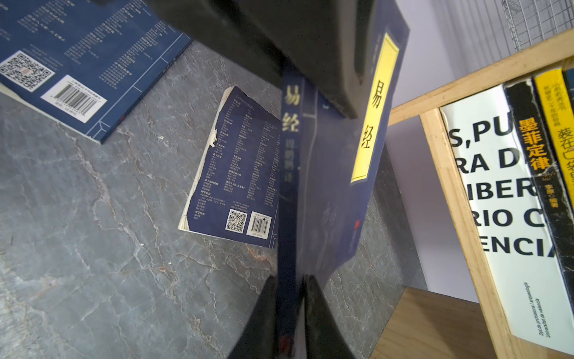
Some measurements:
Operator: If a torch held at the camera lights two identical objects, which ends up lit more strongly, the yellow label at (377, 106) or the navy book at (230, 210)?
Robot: The yellow label
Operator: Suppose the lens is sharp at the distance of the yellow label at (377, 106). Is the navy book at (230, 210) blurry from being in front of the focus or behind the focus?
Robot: Behind the focus
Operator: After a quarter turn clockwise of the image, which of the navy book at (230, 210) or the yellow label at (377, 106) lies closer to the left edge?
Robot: The navy book
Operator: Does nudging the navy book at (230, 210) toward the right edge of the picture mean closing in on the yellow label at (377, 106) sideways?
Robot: Yes
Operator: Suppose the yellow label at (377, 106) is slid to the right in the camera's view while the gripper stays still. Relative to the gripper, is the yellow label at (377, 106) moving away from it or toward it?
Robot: Away from it
